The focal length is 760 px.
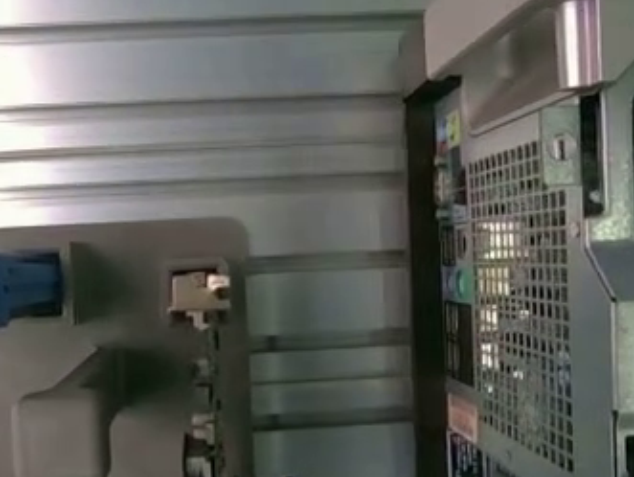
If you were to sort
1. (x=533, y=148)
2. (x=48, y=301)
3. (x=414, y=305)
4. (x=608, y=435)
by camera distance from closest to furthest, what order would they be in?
(x=608, y=435), (x=533, y=148), (x=48, y=301), (x=414, y=305)

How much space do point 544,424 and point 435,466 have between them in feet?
0.381

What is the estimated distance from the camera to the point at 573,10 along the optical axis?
23.5cm

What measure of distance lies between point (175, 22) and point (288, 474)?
0.235 meters

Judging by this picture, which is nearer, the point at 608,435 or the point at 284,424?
the point at 608,435

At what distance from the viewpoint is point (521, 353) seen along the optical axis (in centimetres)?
28.9

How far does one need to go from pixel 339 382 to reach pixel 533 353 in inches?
5.06

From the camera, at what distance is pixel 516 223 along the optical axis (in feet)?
0.950

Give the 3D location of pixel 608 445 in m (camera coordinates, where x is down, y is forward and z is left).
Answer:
(0.061, 0.229, -0.085)

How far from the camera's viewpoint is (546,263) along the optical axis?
0.265m

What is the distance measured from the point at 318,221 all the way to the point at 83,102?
132 mm

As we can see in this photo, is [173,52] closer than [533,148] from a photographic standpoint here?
No

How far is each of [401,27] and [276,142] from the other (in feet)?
0.281

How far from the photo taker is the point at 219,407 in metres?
0.294

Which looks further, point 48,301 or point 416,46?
point 416,46

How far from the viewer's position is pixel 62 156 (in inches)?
14.48

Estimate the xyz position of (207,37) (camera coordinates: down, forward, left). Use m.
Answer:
(-0.100, 0.379, 0.055)

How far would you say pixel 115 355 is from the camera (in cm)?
36.1

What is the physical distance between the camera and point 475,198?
1.084 feet

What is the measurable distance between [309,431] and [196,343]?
7.4cm

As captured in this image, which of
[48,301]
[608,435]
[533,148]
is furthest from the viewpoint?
[48,301]

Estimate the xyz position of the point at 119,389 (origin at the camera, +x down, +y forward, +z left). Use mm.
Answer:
(72, 348, 94)

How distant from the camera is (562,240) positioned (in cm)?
25.5
